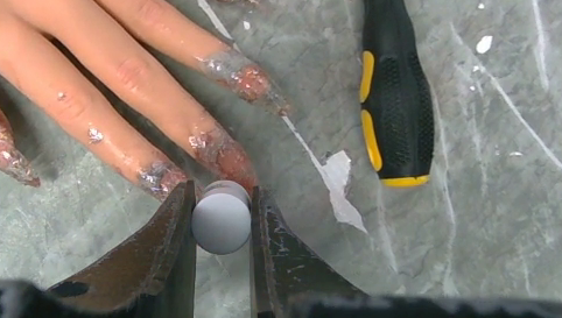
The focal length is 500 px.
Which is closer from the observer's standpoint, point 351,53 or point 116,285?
point 116,285

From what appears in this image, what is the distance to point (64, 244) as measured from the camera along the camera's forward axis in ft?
0.588

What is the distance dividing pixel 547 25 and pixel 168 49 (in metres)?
0.155

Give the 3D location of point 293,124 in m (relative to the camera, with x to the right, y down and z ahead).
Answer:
(0.004, -0.014, 0.193)

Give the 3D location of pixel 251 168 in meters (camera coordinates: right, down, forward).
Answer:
(-0.011, 0.003, 0.176)

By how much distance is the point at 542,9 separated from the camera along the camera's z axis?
0.211 metres

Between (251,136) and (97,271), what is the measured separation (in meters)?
0.112

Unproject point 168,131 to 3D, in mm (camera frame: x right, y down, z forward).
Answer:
(-38, -9, 167)

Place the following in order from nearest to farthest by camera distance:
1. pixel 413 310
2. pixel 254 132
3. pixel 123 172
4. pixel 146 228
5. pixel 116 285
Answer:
pixel 413 310, pixel 116 285, pixel 146 228, pixel 123 172, pixel 254 132

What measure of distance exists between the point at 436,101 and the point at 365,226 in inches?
2.25

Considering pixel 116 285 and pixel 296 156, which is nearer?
pixel 116 285

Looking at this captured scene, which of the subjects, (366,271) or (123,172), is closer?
(123,172)

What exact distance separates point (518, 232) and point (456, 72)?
7.0cm

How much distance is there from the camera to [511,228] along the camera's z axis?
21.2 cm

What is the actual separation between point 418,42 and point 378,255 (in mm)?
86

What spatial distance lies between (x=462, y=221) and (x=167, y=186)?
4.75 inches

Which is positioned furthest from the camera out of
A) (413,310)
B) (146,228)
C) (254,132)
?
(254,132)

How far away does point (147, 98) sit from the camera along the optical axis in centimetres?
16.2

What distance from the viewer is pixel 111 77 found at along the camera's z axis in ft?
0.524

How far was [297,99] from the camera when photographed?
0.634 feet

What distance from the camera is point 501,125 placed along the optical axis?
21.0 centimetres

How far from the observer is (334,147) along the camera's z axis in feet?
0.646

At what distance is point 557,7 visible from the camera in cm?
21.2
